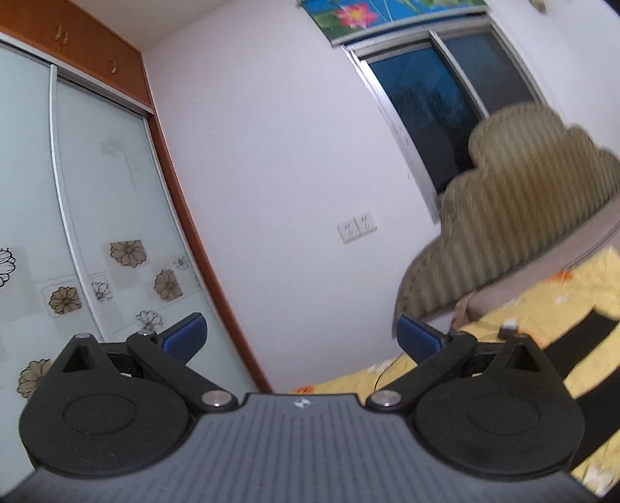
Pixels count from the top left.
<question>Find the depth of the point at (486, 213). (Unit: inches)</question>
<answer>46.2 inches.</answer>
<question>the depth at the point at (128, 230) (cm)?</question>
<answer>108.7 centimeters.</answer>
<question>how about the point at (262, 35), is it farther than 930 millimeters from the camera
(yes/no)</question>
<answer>Yes.</answer>
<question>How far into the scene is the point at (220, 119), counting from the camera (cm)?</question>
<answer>143.4 centimeters.</answer>
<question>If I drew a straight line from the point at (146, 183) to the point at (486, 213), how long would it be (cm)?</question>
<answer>175.1 centimeters.</answer>
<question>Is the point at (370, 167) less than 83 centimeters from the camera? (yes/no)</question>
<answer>No.</answer>
